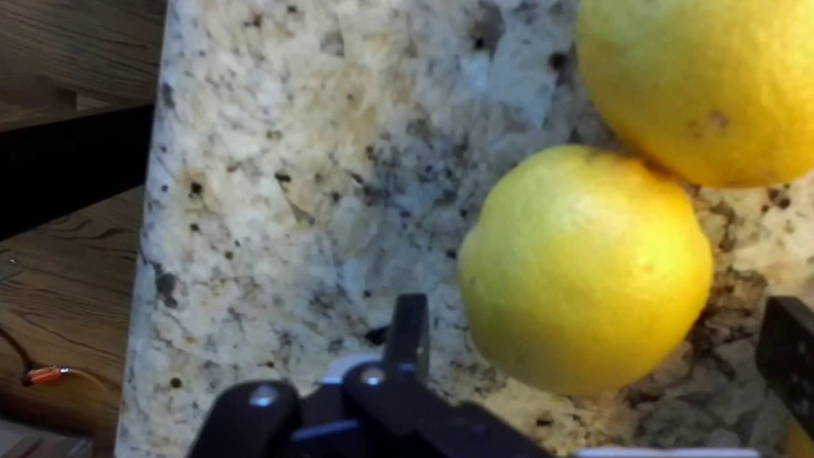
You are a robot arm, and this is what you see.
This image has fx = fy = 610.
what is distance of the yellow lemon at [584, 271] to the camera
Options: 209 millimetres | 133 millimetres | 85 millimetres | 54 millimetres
133 millimetres
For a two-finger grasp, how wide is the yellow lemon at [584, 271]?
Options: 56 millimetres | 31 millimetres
56 millimetres
